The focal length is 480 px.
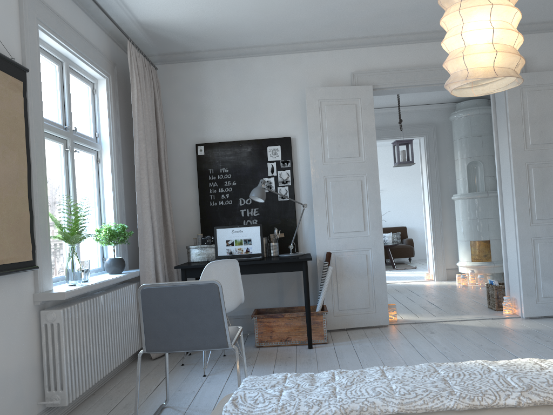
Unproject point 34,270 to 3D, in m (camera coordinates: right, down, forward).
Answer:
(-1.37, 0.31, 2.70)

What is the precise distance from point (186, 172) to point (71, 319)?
90.0 inches

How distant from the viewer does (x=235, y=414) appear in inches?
47.2

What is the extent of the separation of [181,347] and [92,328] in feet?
3.13

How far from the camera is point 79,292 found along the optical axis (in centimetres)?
284

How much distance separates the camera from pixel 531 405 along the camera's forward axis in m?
1.15

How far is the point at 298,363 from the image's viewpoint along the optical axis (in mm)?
3601

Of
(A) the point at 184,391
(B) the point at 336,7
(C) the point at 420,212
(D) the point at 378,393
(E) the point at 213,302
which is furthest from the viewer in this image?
(C) the point at 420,212

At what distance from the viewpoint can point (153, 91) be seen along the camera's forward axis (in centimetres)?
446

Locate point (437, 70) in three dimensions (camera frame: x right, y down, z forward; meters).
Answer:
(1.57, -1.42, 4.67)

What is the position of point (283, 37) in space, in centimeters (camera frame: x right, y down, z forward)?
(7, -169, 454)

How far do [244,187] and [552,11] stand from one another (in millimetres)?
3252

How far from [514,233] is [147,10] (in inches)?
154

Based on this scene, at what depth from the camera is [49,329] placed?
270 cm

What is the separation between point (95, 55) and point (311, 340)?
286cm

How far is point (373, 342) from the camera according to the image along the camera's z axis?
13.4 ft

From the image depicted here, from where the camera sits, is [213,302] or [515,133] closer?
[213,302]

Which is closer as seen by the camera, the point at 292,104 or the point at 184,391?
the point at 184,391

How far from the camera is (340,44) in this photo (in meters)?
4.69

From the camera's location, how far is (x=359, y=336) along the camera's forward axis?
4.32 metres

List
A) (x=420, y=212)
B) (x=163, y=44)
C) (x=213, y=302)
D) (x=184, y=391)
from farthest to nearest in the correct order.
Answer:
1. (x=420, y=212)
2. (x=163, y=44)
3. (x=184, y=391)
4. (x=213, y=302)

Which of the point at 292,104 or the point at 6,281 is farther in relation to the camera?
the point at 292,104

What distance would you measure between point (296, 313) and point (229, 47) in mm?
2636
